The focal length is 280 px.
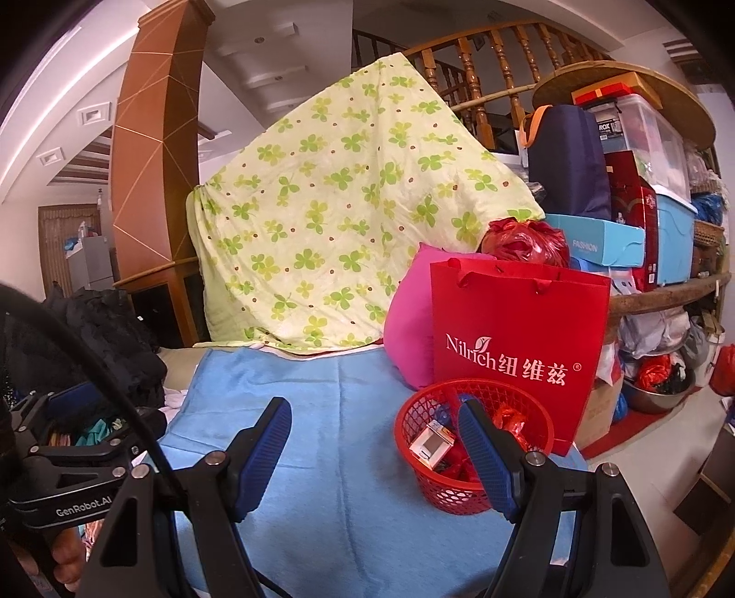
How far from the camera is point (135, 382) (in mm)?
584

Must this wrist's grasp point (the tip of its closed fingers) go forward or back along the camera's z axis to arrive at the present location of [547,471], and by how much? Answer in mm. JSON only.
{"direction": "back", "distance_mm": 62}

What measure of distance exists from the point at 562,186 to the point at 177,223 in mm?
1485

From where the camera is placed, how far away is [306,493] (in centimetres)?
42.8

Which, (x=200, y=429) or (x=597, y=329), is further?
(x=200, y=429)

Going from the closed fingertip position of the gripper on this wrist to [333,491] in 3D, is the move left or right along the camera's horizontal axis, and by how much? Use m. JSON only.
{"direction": "left", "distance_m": 0.068}

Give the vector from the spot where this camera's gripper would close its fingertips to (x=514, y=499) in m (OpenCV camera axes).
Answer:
(0.040, 0.014, -0.067)

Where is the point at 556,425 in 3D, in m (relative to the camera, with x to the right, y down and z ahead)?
(0.331, 0.182, 0.404)

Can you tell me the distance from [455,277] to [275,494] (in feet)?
1.69

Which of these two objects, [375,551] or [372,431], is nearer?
[375,551]

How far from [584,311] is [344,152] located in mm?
1156

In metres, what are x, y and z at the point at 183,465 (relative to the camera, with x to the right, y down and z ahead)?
(-0.433, 0.325, 0.482)

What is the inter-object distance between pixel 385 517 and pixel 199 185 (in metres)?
1.52

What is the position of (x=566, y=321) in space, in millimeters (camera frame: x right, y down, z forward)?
(290, -3, 350)

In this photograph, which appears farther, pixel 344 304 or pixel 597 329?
pixel 344 304

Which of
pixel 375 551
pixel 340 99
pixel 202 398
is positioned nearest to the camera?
pixel 375 551

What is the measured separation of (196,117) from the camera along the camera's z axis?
104.5cm

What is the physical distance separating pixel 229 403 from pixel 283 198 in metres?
0.89

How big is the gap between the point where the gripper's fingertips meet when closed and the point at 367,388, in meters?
0.64

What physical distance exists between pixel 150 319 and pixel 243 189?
2.502 ft

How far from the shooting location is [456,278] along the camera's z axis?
1.553 ft

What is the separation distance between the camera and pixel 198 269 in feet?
3.86

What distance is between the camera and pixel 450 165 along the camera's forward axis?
779 mm

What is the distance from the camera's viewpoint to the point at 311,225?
1167 millimetres

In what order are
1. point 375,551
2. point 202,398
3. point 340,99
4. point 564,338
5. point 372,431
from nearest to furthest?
point 375,551, point 564,338, point 372,431, point 202,398, point 340,99

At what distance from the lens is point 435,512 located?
368 millimetres

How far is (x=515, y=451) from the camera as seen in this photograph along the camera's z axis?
0.08 metres
